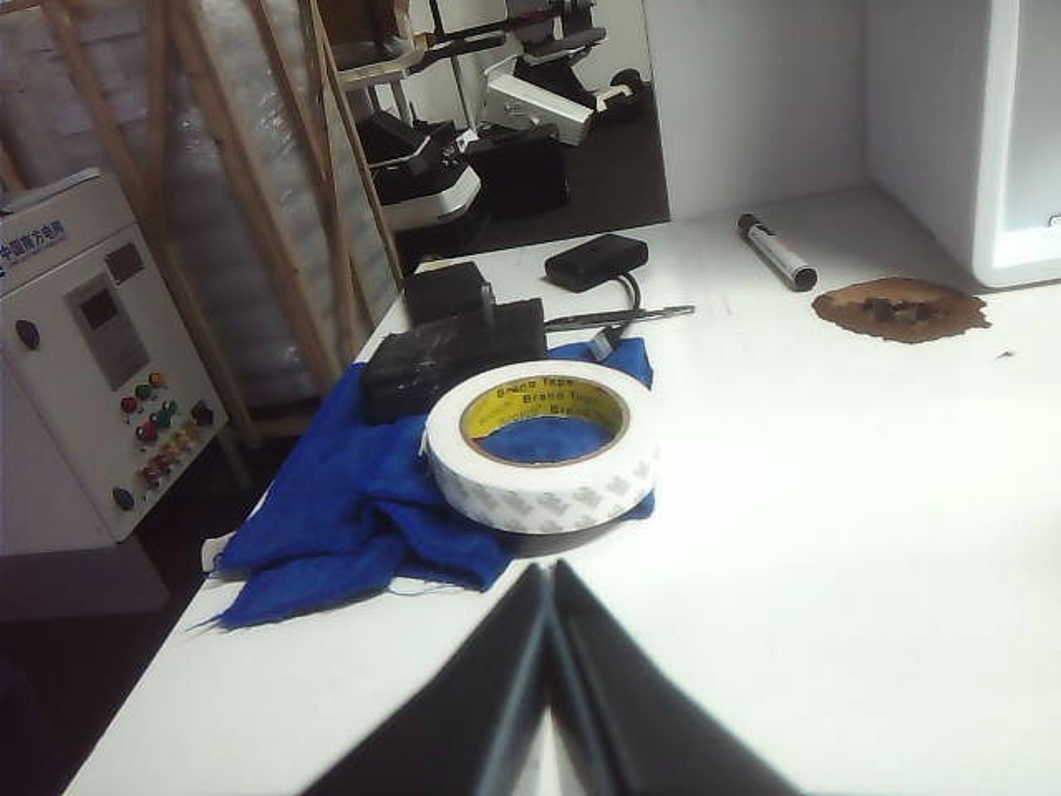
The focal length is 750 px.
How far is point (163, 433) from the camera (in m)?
1.924
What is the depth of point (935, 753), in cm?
24.3
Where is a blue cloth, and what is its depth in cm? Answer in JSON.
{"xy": [355, 514], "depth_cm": 38.1}
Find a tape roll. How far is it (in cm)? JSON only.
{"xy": [581, 493], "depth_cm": 32.6}
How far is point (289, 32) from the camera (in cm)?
209.9
